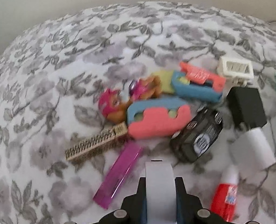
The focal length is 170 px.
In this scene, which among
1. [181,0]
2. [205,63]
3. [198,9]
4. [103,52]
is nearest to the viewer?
[205,63]

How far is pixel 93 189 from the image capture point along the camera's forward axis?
0.169 metres

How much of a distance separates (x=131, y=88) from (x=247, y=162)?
0.156 m

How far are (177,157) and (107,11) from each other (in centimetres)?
46.5

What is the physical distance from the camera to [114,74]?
26.1 centimetres

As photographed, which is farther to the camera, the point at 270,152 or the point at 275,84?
the point at 275,84

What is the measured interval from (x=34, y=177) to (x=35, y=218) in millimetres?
59

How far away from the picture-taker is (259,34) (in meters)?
0.291

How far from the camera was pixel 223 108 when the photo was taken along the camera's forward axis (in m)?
0.200

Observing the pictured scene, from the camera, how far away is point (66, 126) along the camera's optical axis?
221 mm

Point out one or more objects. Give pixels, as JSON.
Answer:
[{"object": "white ring-shaped band", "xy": [160, 202]}]

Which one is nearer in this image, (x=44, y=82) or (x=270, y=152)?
(x=270, y=152)

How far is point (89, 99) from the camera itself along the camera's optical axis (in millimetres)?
241

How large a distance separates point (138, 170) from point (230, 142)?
115mm

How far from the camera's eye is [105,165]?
0.183 metres

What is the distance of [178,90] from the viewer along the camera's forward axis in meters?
0.208

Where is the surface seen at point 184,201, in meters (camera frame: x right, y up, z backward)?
(0.026, -0.050, -0.081)

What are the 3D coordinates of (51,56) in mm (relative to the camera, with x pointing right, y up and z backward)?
(-207, 139, -343)
